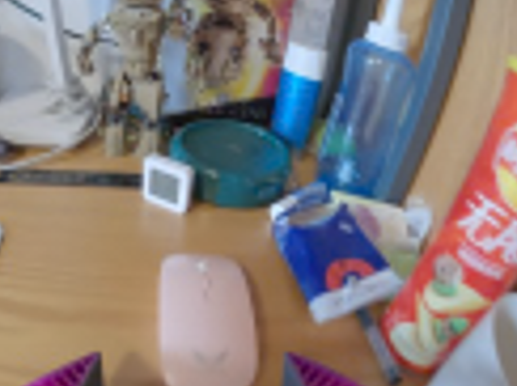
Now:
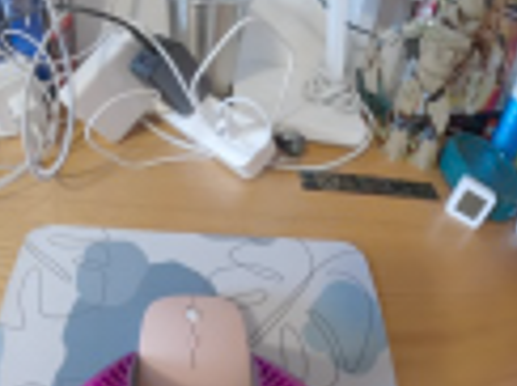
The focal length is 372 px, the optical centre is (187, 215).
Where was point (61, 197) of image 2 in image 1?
out of view
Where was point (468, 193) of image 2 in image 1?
[154, 172]
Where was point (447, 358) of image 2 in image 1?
[38, 333]
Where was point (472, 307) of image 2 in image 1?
[113, 291]
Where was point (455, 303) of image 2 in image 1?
[86, 283]
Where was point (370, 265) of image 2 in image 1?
[2, 239]
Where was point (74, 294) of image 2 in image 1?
out of view
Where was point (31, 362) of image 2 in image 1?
out of view
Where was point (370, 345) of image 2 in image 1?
out of view
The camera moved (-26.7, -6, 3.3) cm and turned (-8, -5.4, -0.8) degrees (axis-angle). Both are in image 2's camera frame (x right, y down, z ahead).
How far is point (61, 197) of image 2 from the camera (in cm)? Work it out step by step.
Match in image 1: out of view, so can't triangulate
Depth by eye: about 29.9 cm
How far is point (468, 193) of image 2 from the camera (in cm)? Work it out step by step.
Match in image 1: (154, 172)
Lens distortion: too large to triangulate
Depth by eye: about 27.9 cm
